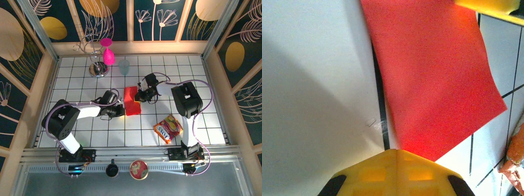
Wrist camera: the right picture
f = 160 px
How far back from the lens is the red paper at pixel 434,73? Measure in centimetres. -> 10.4
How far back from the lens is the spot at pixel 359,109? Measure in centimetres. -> 8.0
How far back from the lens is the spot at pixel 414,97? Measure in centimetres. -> 9.8
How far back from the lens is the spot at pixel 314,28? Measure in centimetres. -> 6.2
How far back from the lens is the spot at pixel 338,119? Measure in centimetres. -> 7.5
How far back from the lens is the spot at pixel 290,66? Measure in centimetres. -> 6.0
